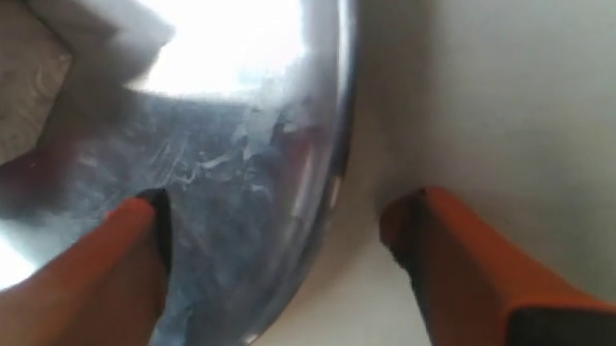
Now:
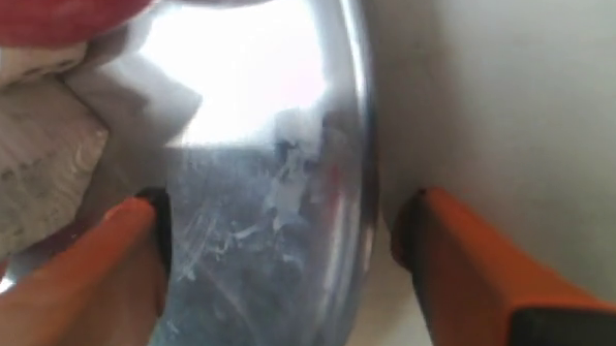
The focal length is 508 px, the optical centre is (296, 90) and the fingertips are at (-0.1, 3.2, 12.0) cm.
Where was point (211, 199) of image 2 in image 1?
[180, 128]
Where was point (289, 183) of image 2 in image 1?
[262, 113]
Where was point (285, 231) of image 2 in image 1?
[255, 161]
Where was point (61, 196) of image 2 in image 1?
[20, 121]
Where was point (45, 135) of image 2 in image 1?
[4, 54]
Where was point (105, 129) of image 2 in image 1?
[69, 54]
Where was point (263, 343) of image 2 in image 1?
[227, 270]
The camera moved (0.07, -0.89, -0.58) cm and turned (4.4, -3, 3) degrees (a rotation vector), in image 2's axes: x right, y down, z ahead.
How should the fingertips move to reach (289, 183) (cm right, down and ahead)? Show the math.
Same point in image 1: (262, 113)
Lens distortion: small
With the camera's turn undone = (262, 113) rotated by (-4.4, 3, -3) degrees = (291, 153)
Parallax in y = 153 - 183 = -30 px
Pixels from centre = 153 - 90 = 63 px
Depth = (focal length × move down - pixels from centre × move ahead) / parallax = (508 × (-0.89) - 63 × (-0.58)) / (-30) = (-452.12 - (-36.54)) / (-30) = -415.58 / (-30) = 13.9 cm
Right of the camera = (x - centre x) × depth / focal length = (289 - 296) × 13.9 / 508 = -0.2 cm
Down from the camera = (y - centre y) × depth / focal length = (183 - 90) × 13.9 / 508 = 2.5 cm
Offset = (right, down, depth) - fingertips = (-0.2, 2.5, 13.9) - (-0.1, 3.2, 12.0) = (-0.1, -0.7, 1.9) cm
Between the fingers? no
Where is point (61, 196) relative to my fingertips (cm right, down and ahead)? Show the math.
Same point in image 1: (20, 121)
Lens distortion: small
With the camera's turn undone = (20, 121) rotated by (-4.4, 3, -3) degrees = (54, 173)
Parallax in y = 173 - 196 = -23 px
Pixels from centre = 173 - 90 = 83 px
Depth = (focal length × move down - pixels from centre × move ahead) / parallax = (508 × (-0.89) - 83 × (-0.58)) / (-23) = (-452.12 - (-48.14)) / (-23) = -403.98 / (-23) = 17.6 cm
Right of the camera = (x - centre x) × depth / focal length = (61 - 296) × 17.6 / 508 = -8.1 cm
Down from the camera = (y - centre y) × depth / focal length = (196 - 90) × 17.6 / 508 = 3.7 cm
Offset = (right, down, depth) - fingertips = (-8.1, 3.7, 17.6) - (-0.1, 3.2, 12.0) = (-8.0, 0.5, 5.6) cm
Between the fingers? no
